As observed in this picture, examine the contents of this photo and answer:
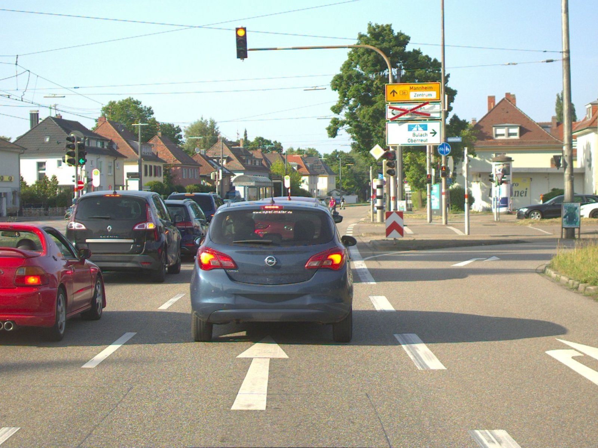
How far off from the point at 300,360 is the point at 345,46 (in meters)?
35.1

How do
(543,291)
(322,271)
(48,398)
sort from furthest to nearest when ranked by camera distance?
1. (543,291)
2. (322,271)
3. (48,398)

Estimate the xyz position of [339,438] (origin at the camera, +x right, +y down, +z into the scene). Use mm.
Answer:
(262, 1363, 8191)

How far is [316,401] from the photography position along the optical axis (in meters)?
9.52

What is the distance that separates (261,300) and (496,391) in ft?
11.4

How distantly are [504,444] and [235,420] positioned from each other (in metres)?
1.83

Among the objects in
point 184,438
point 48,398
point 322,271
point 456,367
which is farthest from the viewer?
point 322,271

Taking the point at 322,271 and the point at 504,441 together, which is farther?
the point at 322,271

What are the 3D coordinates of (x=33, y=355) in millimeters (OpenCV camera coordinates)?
(-2519, 1236, 12105)

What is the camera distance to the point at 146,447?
25.4 ft

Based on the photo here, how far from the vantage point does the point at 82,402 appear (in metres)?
9.37

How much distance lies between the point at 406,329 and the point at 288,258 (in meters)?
2.64

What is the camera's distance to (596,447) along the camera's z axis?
313 inches

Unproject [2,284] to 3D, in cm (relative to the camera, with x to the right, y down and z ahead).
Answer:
(-291, 59, 1254)

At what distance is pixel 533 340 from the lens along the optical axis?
45.5 ft

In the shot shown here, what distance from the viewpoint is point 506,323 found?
52.0ft

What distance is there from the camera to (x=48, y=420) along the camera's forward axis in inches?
344

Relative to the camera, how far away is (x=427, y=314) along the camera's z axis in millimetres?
16851

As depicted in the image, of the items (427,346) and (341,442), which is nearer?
(341,442)

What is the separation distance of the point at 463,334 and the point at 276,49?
33.1 metres

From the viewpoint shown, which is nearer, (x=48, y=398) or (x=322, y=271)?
(x=48, y=398)

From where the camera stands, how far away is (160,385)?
1037 centimetres

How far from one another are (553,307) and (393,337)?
4.78 meters
